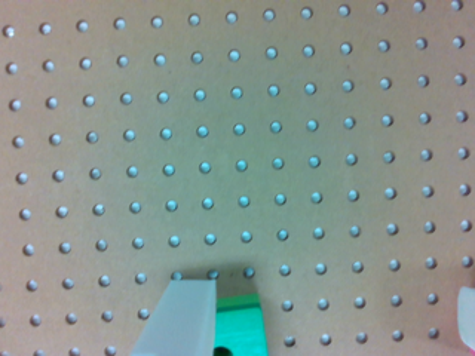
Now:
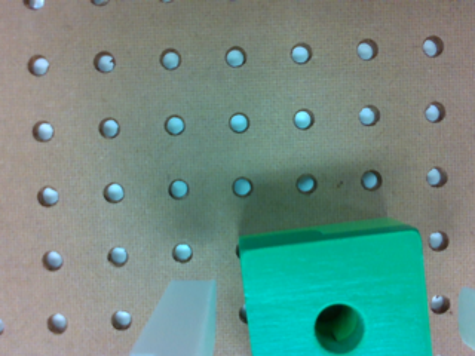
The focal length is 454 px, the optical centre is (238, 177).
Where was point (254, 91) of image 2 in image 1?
[182, 224]
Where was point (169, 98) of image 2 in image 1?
[135, 229]
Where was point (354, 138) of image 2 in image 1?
[238, 249]
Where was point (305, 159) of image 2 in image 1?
[211, 261]
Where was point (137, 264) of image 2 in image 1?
[118, 321]
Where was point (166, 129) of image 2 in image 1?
[134, 245]
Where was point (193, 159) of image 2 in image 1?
[149, 262]
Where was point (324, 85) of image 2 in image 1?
[221, 220]
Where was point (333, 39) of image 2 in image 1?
[225, 195]
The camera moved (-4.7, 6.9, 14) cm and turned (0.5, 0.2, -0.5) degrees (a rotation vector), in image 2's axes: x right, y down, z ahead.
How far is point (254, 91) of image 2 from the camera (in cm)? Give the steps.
Same point in image 1: (182, 224)
Lens distortion: small
Without the rotation = (182, 224) rotated by (-0.5, -0.2, 0.5) degrees = (180, 228)
Disparity in y = 228 - 91 = 137 px
Pixels from centre = 228 - 177 = 51 px
Depth = (focal length * move down - pixels from centre * move ahead) / disparity = (454 * 6.9 - 51 * 14) / 137 = (3132.6 - 714) / 137 = 2418.6 / 137 = 17.7 cm
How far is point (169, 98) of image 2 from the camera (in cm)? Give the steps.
Same point in image 1: (135, 229)
Lens distortion: small
Without the rotation = (135, 229) rotated by (-0.5, -0.2, 0.5) degrees = (133, 232)
Disparity in y = 232 - 98 = 134 px
Pixels from centre = 232 - 177 = 55 px
Depth = (focal length * move down - pixels from centre * move ahead) / disparity = (454 * 6.9 - 55 * 14) / 134 = (3132.6 - 770) / 134 = 2362.6 / 134 = 17.6 cm
